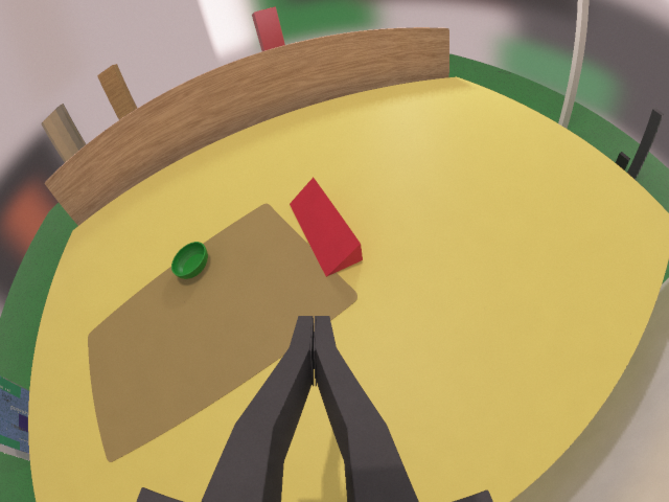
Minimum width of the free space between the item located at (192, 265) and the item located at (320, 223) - 137 millimeters
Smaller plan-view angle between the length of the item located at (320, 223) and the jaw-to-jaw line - 68 deg
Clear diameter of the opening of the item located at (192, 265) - 57 millimeters
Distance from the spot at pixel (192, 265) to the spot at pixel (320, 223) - 197 millimeters
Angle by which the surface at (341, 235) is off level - 33 deg
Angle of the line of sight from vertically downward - 40 deg
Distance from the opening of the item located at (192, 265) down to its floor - 17 millimeters
